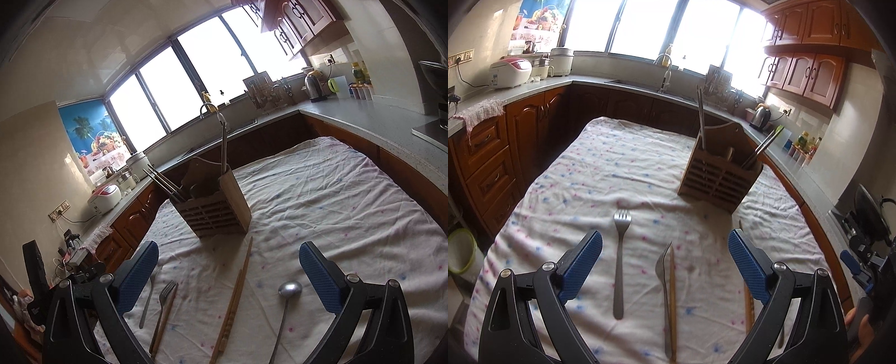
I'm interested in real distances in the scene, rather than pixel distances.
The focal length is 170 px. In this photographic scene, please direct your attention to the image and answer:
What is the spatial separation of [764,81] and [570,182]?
75.12 inches

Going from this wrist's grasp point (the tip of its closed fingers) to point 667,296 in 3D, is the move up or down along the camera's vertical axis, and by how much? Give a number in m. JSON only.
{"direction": "down", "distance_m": 0.117}

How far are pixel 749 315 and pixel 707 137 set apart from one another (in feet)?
1.15

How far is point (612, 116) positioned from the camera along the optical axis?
127.4 cm

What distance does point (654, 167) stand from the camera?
439mm

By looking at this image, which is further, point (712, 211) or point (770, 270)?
point (712, 211)

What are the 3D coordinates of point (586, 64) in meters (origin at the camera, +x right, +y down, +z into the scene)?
(-0.861, -1.341, 1.456)

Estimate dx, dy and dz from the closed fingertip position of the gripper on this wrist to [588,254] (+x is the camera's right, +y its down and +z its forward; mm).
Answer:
(-44, 7, -41)

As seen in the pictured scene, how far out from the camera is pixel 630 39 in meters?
1.44

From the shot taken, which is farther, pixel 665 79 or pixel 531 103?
pixel 665 79

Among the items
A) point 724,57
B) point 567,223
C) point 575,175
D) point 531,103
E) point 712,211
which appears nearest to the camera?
point 567,223

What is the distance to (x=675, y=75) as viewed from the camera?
5.037 feet

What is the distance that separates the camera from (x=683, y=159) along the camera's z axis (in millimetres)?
520

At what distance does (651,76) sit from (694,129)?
2.674ft

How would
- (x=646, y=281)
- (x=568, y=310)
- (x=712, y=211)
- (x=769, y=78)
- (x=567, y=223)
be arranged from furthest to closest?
(x=769, y=78) > (x=712, y=211) > (x=567, y=223) > (x=646, y=281) > (x=568, y=310)

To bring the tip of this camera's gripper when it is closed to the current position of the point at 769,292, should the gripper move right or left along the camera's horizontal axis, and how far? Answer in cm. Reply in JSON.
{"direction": "right", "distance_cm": 4.9}

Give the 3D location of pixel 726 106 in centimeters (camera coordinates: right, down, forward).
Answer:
(63.2, -77.6, 154.2)

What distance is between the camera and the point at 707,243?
29.3cm

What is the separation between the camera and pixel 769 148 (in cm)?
87.0

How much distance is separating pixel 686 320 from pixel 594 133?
0.54 m

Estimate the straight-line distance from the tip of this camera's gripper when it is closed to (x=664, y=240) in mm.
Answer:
154

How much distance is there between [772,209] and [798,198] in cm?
28.0

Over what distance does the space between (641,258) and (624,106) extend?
4.087 ft

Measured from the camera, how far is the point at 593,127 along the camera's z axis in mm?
531

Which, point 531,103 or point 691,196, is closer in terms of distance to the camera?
point 691,196

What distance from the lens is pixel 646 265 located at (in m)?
0.23

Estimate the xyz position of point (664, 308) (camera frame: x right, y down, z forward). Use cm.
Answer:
(0.1, 16.2, 18.3)
